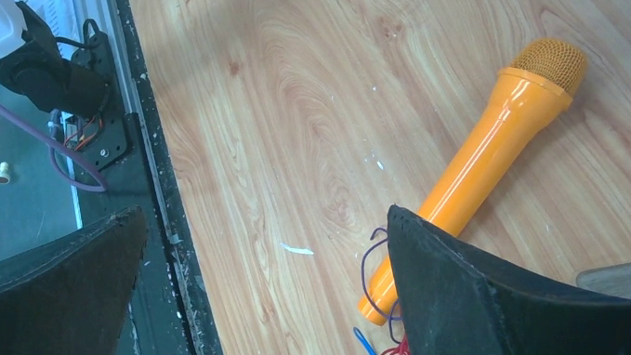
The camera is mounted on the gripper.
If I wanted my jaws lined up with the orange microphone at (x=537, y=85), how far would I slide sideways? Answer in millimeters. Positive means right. 172
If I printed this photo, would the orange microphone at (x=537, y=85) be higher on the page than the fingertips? Yes
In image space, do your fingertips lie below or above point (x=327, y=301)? Above
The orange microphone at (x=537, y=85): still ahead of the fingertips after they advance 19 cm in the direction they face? No
